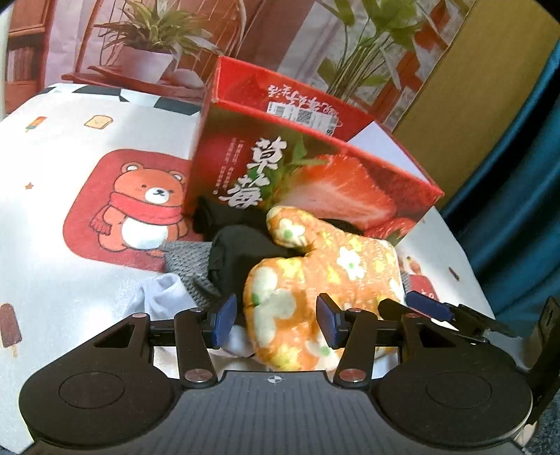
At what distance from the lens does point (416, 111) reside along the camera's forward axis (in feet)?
2.017

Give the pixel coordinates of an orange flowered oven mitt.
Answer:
(315, 280)

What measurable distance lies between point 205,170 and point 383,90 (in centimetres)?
60.3

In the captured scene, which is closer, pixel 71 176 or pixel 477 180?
pixel 71 176

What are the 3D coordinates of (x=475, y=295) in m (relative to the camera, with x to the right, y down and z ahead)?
(0.409, 0.123, 0.409)

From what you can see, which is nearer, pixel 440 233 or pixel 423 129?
pixel 440 233

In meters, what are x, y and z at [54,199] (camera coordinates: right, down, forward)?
(-0.224, -0.037, 0.192)

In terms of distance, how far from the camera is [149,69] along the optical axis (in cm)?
47.9

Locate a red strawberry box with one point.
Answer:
[308, 168]

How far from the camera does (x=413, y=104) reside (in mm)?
610

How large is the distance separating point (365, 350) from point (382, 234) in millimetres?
280

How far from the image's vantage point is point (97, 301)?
16.1cm

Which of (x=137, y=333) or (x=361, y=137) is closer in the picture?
(x=137, y=333)

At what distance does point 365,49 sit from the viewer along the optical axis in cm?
49.5

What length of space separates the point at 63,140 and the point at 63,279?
0.217 meters

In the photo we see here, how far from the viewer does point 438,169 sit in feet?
2.173

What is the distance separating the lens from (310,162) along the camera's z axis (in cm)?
22.6

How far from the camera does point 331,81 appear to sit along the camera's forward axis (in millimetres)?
563

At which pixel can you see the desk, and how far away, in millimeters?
[63, 217], 187 millimeters

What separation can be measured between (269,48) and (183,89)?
0.754ft

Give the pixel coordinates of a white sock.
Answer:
(165, 298)
